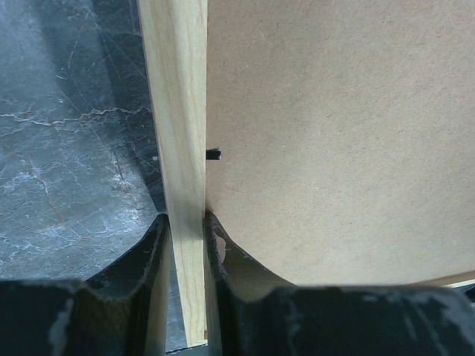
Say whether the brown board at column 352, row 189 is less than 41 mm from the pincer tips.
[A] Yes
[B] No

B

